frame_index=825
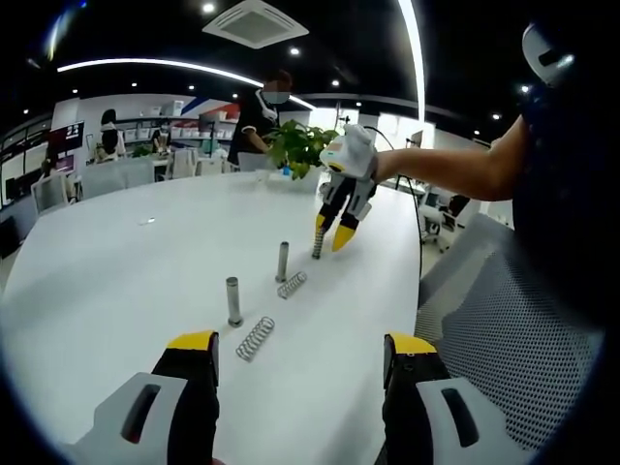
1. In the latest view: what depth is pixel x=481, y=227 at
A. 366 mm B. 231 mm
B.
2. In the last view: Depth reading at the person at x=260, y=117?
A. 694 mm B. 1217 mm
B.
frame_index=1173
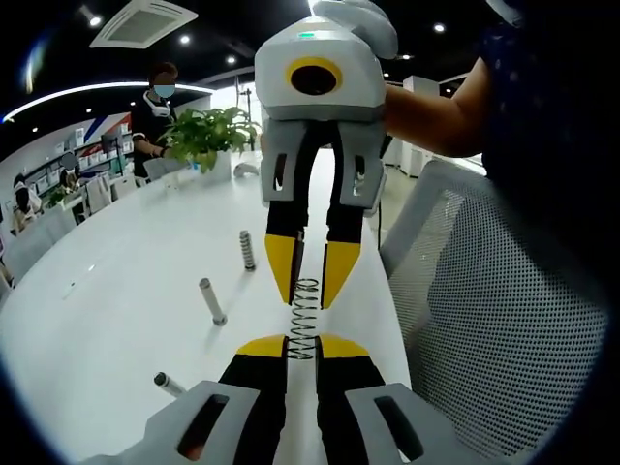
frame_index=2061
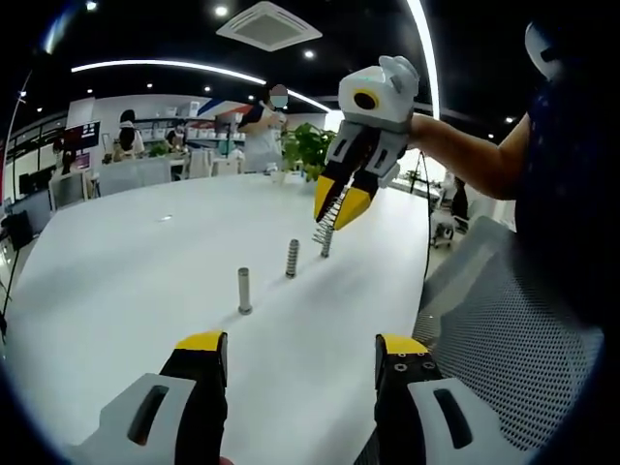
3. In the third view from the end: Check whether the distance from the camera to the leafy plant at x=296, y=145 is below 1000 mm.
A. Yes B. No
A.
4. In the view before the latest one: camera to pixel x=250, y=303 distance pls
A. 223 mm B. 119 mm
A.
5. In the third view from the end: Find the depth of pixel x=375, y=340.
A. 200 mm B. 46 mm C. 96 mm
A.
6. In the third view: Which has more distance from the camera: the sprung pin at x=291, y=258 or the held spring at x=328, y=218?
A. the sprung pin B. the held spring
A.
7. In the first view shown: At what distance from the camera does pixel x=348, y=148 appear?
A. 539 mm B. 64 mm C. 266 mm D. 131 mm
C.
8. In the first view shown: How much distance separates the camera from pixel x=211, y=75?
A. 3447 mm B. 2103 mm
A.
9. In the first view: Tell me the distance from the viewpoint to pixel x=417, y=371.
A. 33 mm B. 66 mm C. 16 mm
B.
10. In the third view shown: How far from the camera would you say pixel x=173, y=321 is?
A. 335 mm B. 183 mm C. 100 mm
B.
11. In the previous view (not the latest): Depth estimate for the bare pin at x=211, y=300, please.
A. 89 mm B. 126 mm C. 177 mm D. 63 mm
C.
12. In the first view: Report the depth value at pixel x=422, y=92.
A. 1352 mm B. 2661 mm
B.
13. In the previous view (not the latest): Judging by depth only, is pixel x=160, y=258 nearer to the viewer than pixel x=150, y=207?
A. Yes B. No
A.
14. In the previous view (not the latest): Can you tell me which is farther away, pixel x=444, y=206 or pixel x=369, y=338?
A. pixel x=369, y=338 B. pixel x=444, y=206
B.
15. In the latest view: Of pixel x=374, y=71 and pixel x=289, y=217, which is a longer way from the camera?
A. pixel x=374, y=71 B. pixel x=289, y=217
B.
